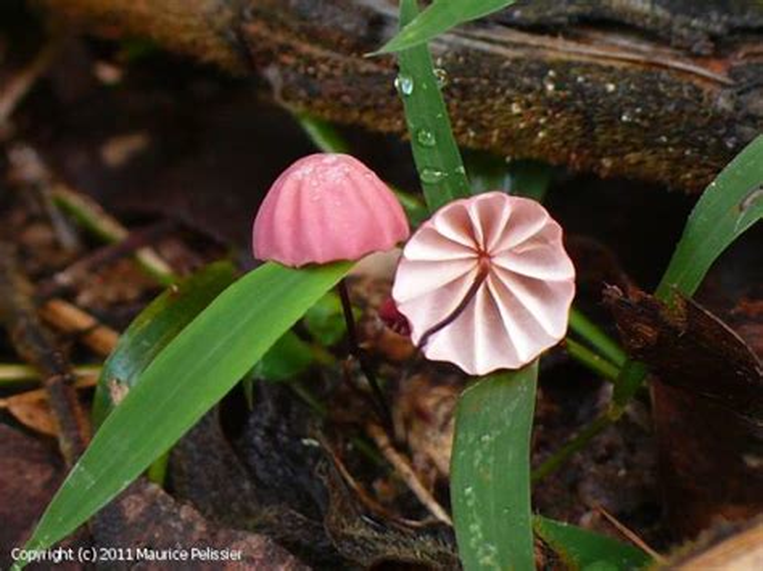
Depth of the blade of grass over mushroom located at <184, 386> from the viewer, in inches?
7.3
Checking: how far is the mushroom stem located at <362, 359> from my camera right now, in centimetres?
21.1
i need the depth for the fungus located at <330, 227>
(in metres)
0.190
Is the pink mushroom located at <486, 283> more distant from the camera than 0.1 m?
yes
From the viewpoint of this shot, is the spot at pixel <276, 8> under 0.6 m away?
yes
